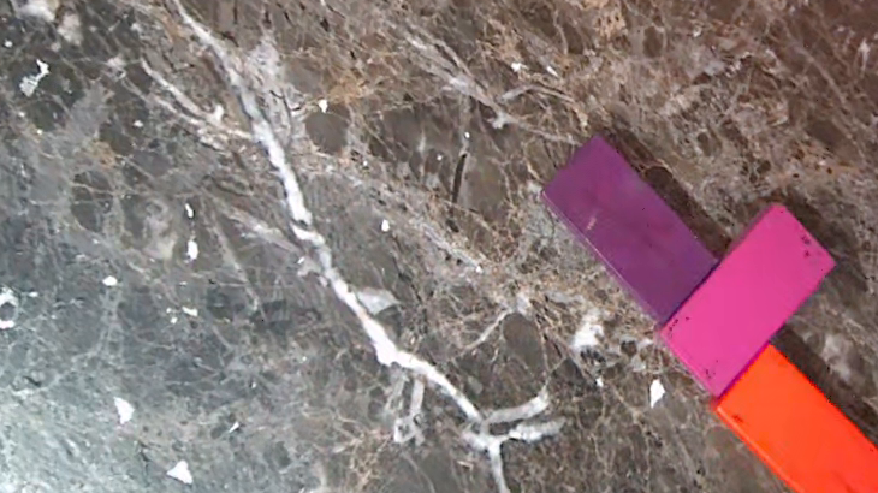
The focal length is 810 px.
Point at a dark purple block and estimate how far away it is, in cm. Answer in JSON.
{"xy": [600, 195], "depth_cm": 27.9}
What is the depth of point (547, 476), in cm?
28.1
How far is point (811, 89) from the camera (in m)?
0.30
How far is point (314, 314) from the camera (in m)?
0.28
